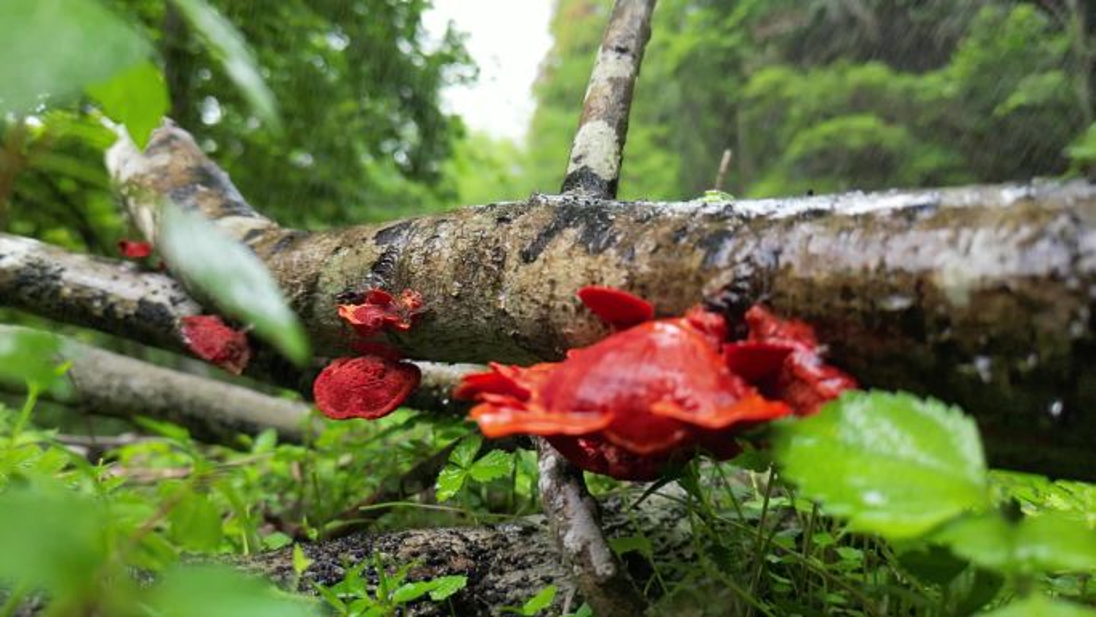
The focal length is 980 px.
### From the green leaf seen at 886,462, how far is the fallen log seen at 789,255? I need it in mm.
Somewhere around 107mm.

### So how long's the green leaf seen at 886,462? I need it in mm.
55mm, roughly.

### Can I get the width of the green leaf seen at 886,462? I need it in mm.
Roughly 36mm.

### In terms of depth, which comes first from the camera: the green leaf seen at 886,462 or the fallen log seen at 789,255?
The green leaf.

